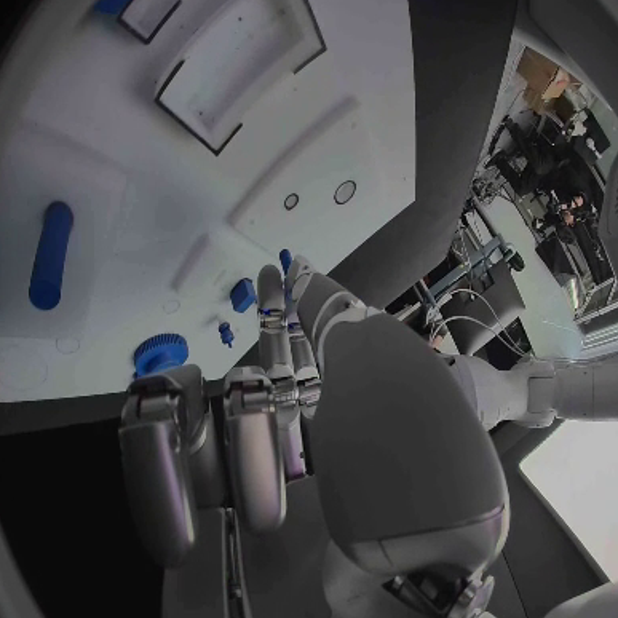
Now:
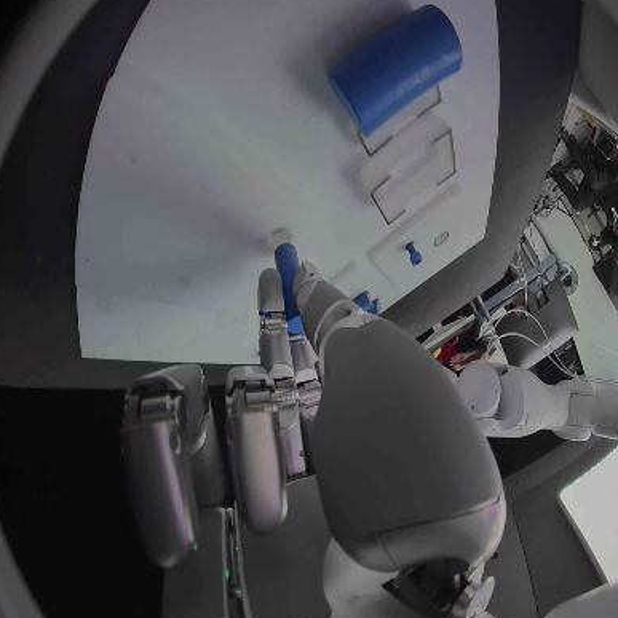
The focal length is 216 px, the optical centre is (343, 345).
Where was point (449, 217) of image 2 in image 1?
[351, 158]
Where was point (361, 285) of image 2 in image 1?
[235, 267]
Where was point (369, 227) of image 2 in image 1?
[211, 175]
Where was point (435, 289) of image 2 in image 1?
[360, 271]
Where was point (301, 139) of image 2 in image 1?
out of view
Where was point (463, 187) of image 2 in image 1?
[365, 108]
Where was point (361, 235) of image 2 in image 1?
[202, 190]
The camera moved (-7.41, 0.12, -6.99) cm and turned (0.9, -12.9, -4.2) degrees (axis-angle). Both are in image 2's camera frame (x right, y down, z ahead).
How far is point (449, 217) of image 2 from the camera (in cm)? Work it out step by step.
Match in image 1: (351, 158)
Lens distortion: too large to triangulate
Depth ≈ 21.6 cm
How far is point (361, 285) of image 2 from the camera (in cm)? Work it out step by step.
Match in image 1: (235, 267)
Lens distortion: too large to triangulate
Depth ≈ 26.3 cm
